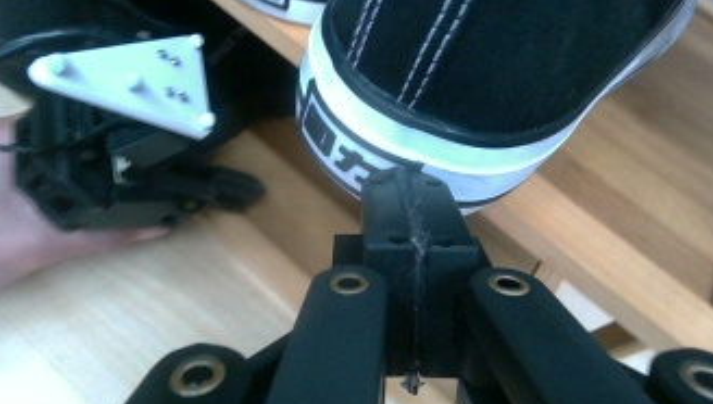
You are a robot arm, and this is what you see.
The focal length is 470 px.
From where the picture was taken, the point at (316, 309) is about 6.8 cm away.
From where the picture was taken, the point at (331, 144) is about 14.0 cm away.
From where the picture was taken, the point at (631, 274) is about 13.8 cm away.
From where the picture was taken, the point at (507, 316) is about 6.6 cm away.
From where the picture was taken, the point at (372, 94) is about 12.9 cm away.
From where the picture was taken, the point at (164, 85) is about 19.4 cm away.
